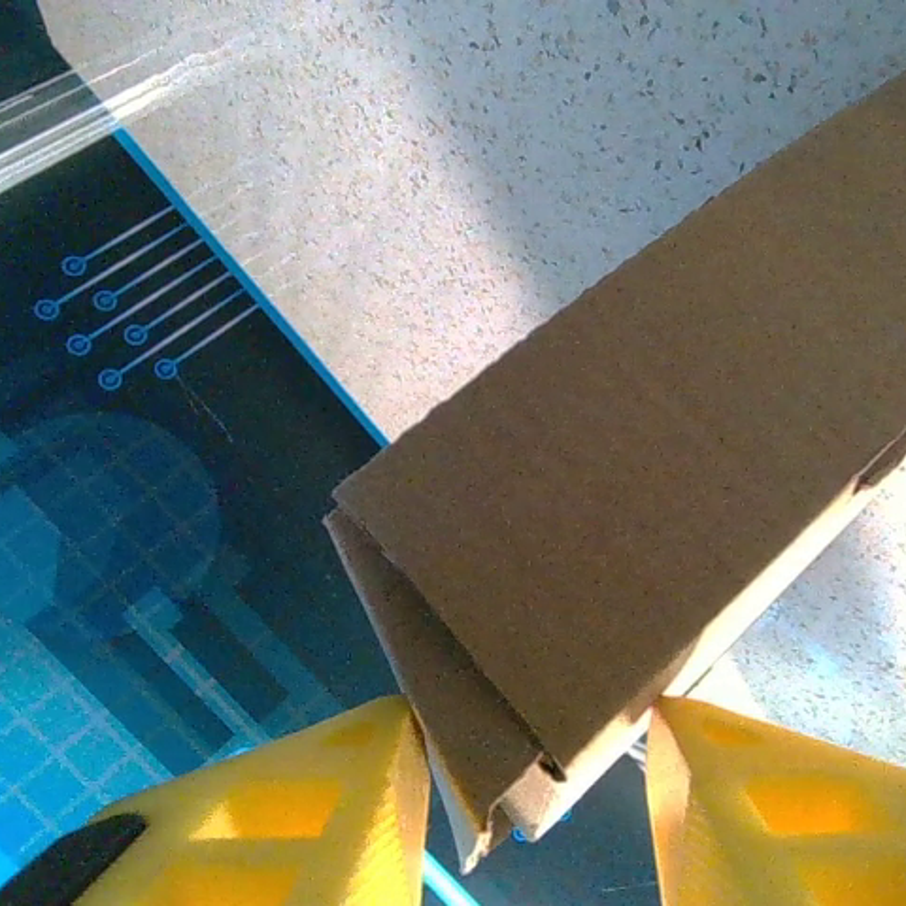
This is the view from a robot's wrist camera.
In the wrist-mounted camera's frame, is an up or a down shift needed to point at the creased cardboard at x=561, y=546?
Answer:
up
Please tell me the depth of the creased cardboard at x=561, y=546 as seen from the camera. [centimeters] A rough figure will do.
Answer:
9 cm
